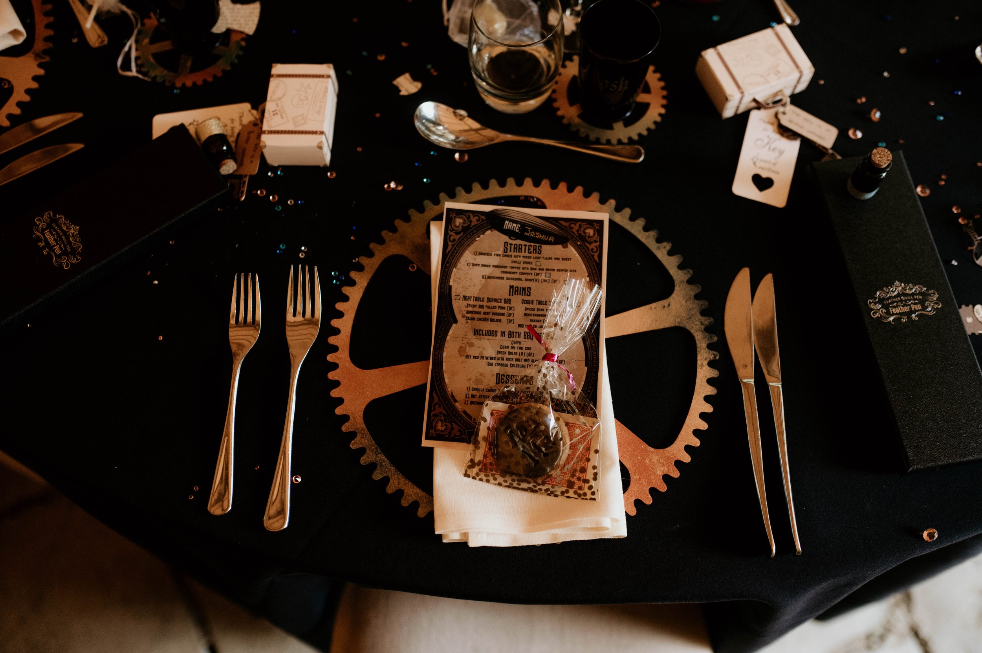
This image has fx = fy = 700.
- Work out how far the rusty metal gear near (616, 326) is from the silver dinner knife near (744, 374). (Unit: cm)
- 10.5 cm
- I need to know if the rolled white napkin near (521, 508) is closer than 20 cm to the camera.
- no
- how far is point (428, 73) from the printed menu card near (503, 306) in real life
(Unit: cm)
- 24.8 cm
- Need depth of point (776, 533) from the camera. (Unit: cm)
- 51.0 cm
